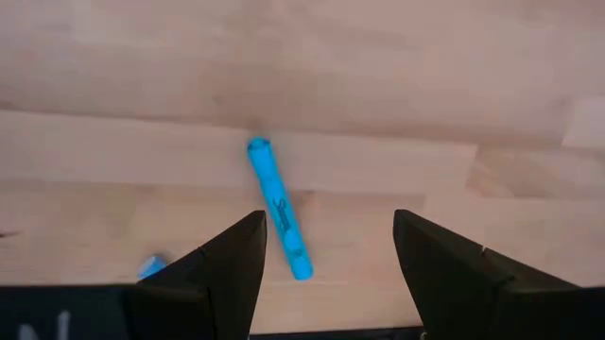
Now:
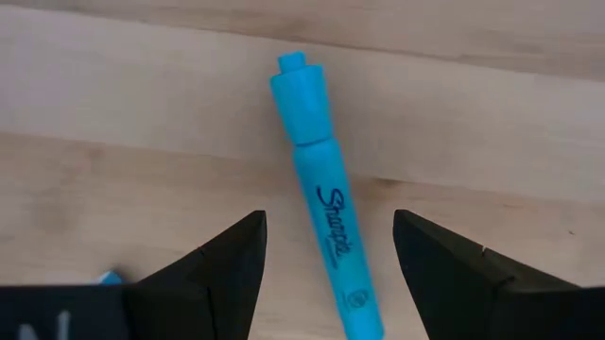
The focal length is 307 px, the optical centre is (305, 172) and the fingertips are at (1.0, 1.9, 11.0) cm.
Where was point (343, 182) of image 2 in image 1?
[285, 195]
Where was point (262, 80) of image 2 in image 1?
[239, 148]
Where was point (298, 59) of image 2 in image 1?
[260, 142]
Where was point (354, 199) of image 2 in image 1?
[291, 203]
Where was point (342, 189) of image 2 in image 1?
[285, 198]
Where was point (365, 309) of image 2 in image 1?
[301, 258]
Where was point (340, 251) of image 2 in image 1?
[286, 229]
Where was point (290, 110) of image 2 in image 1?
[256, 165]
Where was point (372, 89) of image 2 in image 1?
[296, 148]
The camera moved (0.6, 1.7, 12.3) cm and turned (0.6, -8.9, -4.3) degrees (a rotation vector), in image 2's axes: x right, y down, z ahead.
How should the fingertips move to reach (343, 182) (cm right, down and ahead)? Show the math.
Same point in image 1: (285, 195)
Lens distortion: small, but the parallax is too slight for a reliable depth
Estimated depth ≈ 11.2 cm
Right of the camera = (x - centre x) * depth / focal length = (343 - 305) * 11.2 / 307 = 1.4 cm
Down from the camera = (y - centre y) * depth / focal length = (182 - 172) * 11.2 / 307 = 0.4 cm
From the fingertips = (right, down, depth) - fingertips = (1.4, 0.4, 11.2) - (1.0, 1.9, 11.0) = (0.4, -1.5, 0.2) cm
Between the fingers? maybe
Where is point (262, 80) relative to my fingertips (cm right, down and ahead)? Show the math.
Same point in image 1: (239, 148)
Lens distortion: small
Corrected for the turn = (239, 148) rotated by (-0.6, 8.9, 4.3) degrees = (289, 149)
Shift in y = 149 - 80 = 69 px
Pixels from centre = 149 - 172 = -23 px
Depth = (focal length * move down - pixels from centre * move ahead) / shift = (307 * 1.7 - (-23) * 12.3) / 69 = (521.9 - (-282.9)) / 69 = 804.8 / 69 = 11.7 cm
Right of the camera = (x - centre x) * depth / focal length = (262 - 305) * 11.7 / 307 = -1.6 cm
Down from the camera = (y - centre y) * depth / focal length = (80 - 172) * 11.7 / 307 = -3.5 cm
From the fingertips = (right, down, depth) - fingertips = (-1.6, -3.5, 11.7) - (1.0, 1.9, 11.0) = (-2.6, -5.4, 0.7) cm
Between the fingers? no
